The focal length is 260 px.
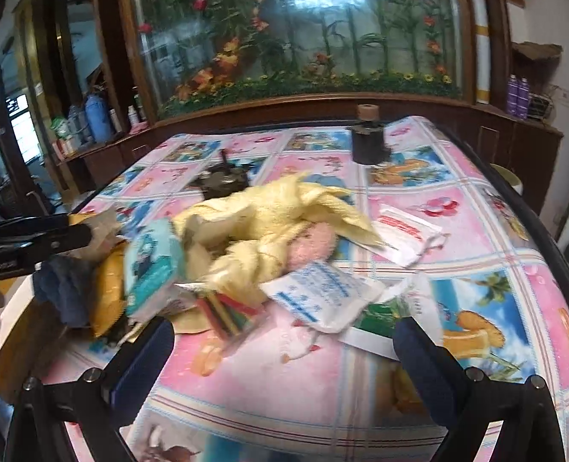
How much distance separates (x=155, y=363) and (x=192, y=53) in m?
1.55

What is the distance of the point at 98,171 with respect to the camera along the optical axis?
4.760ft

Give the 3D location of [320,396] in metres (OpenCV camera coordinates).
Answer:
(0.023, 0.104, 0.141)

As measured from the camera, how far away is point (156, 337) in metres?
0.08

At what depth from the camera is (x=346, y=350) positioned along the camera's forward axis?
0.17 meters

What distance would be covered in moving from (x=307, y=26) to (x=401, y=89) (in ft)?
1.85

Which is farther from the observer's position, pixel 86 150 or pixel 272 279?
pixel 86 150

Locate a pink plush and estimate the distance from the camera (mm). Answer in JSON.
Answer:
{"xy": [312, 244], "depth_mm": 222}

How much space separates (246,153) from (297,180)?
334 mm

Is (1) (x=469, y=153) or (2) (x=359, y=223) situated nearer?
(2) (x=359, y=223)

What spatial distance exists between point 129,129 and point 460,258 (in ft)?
5.92

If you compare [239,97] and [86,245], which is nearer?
[86,245]

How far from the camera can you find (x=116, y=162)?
1382 mm

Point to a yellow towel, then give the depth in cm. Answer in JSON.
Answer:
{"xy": [270, 214], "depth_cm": 22.5}

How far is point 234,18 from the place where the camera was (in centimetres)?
100.0

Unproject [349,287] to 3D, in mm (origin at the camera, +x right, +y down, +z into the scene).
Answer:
(47, 41, 184)

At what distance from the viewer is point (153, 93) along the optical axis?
1.30m

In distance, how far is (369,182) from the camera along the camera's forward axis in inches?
13.93

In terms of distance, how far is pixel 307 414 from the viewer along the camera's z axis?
13.2 centimetres
